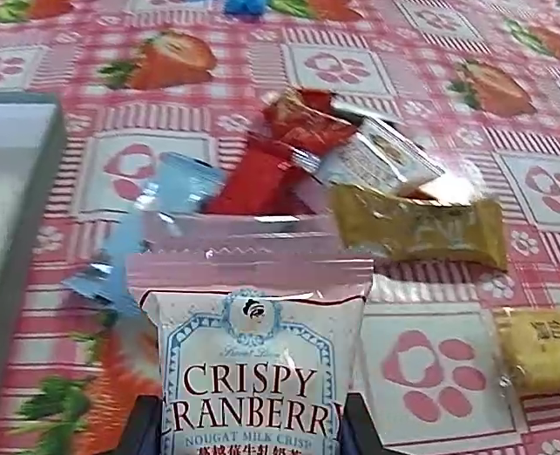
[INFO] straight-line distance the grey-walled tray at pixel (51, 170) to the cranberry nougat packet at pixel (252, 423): 20.0 centimetres
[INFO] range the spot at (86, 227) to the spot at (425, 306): 16.5 centimetres
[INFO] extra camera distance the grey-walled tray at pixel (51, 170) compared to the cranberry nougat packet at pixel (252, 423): 15.2 centimetres
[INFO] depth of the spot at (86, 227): 24.6 centimetres
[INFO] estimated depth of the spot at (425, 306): 24.0 centimetres
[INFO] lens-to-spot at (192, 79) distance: 34.6 centimetres
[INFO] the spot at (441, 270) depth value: 25.7 centimetres
